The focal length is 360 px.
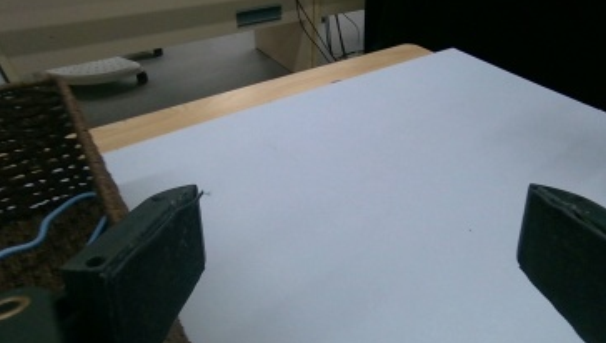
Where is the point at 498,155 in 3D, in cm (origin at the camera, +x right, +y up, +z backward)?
(23.2, 1.9, -41.4)

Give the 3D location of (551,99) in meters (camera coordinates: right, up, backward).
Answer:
(0.372, 0.108, -0.519)

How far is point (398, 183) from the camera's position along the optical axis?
1.234ft

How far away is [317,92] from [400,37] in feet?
2.994

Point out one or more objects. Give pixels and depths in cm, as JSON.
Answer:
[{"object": "white sheet", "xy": [370, 197], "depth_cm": 36.2}]

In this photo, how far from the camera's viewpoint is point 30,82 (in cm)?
29.0

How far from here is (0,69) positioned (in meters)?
1.153

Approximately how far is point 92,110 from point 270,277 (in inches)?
63.72

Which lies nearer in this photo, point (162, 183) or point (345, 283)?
point (345, 283)

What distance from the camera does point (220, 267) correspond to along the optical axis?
299mm

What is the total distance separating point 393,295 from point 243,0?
1.429 m

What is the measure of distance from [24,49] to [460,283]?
1414mm

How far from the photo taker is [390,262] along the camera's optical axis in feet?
0.988

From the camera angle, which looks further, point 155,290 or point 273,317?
point 273,317

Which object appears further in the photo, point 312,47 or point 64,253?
point 312,47

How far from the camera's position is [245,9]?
1.467 metres

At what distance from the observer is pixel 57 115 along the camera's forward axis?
311mm

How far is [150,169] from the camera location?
1.298 ft
